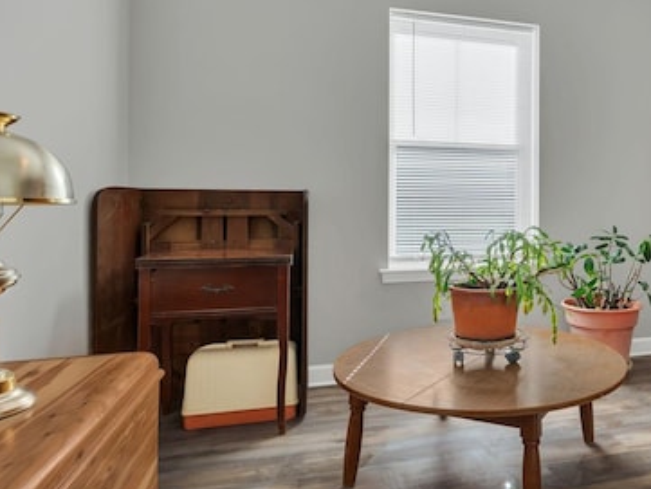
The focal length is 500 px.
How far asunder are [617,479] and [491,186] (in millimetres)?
1776

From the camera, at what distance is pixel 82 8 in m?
2.18

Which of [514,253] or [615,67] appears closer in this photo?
[514,253]

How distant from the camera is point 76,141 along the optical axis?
220 cm

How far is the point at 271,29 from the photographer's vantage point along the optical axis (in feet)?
9.14

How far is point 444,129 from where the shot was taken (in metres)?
3.00

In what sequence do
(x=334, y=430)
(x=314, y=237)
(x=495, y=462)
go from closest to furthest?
1. (x=495, y=462)
2. (x=334, y=430)
3. (x=314, y=237)

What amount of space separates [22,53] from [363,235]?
5.86ft

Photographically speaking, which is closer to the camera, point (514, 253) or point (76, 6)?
point (514, 253)

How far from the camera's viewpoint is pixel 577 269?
3098 millimetres

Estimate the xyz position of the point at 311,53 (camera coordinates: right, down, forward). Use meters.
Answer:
(-0.07, -1.10, 2.81)

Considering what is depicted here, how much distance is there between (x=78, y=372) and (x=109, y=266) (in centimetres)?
119

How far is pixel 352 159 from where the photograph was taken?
291 centimetres

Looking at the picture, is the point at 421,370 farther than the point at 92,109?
No

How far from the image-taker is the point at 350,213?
294 centimetres

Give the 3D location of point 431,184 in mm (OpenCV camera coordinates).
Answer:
(680, -377, 3026)

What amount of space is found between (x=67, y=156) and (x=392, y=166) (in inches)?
64.5

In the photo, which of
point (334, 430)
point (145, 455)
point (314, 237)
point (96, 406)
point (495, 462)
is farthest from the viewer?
point (314, 237)

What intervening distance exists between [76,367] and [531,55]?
2.91 meters

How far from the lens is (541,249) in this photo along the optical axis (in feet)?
5.38

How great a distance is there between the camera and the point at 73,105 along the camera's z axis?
214 cm

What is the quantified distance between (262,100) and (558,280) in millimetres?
2152

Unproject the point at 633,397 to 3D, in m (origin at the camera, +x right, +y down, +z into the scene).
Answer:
(1.67, 0.83, 2.52)
